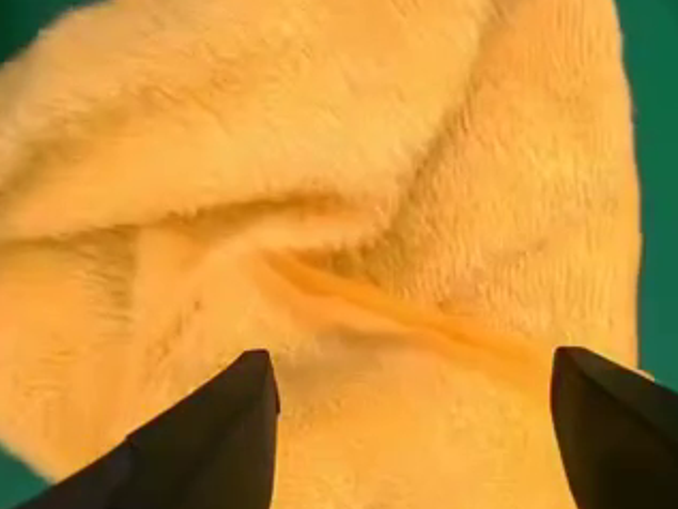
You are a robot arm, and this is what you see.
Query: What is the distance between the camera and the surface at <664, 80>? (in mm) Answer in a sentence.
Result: The camera is 202 millimeters from the surface at <664, 80>.
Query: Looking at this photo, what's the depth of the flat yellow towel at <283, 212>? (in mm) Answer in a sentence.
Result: I'd estimate 166 millimeters.
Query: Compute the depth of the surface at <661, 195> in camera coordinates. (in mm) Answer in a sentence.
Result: It's 201 millimeters away.
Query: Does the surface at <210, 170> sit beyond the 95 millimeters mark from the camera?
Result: yes
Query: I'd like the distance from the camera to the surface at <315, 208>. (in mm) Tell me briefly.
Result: 167 millimeters, roughly.
